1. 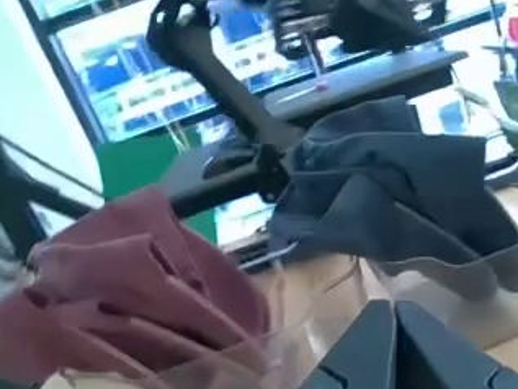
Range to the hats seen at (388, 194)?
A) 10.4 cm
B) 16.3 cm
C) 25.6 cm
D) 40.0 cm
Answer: D
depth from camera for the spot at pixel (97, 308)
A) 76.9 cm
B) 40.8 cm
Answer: B
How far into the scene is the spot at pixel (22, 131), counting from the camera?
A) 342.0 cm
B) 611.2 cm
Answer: A
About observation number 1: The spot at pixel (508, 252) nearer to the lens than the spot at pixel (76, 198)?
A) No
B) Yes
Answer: B
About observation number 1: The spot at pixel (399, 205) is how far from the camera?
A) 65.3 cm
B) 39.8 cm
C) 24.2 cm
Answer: B
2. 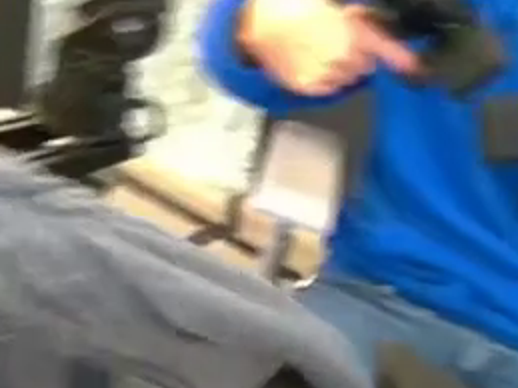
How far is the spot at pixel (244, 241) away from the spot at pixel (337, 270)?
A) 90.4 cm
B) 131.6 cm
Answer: B
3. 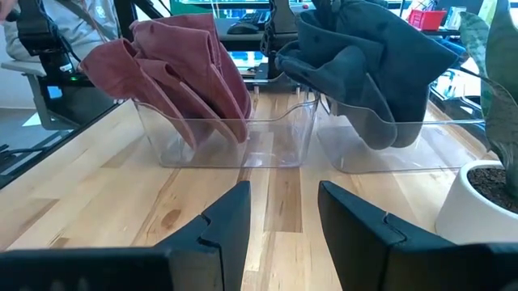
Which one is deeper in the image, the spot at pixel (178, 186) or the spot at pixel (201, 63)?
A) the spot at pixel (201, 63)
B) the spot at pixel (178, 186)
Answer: B
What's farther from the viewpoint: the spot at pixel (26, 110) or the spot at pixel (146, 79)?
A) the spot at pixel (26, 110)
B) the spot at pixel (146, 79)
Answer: A
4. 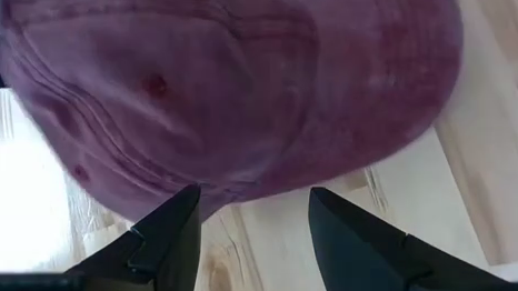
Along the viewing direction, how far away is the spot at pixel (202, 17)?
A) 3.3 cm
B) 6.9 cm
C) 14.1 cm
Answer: C
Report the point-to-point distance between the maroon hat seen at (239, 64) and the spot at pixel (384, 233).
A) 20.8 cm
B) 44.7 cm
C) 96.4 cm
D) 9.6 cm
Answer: D
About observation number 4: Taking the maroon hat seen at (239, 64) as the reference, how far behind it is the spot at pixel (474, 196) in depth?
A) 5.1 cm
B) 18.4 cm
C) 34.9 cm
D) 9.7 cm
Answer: A
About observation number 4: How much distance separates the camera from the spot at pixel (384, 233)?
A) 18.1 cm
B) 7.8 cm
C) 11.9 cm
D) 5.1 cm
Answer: B
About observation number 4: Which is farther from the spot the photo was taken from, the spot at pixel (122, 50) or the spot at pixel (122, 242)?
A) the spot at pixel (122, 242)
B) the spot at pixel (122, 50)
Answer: B
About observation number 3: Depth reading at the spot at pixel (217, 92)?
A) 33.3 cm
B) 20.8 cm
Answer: A
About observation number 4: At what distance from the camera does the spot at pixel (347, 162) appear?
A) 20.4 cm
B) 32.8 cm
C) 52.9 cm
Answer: A
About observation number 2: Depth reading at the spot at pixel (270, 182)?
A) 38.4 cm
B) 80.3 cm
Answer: B
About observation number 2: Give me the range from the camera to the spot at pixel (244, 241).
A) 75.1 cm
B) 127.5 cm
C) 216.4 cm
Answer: C
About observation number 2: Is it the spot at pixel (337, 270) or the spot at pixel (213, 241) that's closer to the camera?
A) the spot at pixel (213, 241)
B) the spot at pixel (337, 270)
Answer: B
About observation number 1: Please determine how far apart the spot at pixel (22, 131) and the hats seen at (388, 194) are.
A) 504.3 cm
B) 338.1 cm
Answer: B
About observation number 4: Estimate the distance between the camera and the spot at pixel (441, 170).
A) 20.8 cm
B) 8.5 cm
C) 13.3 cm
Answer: A
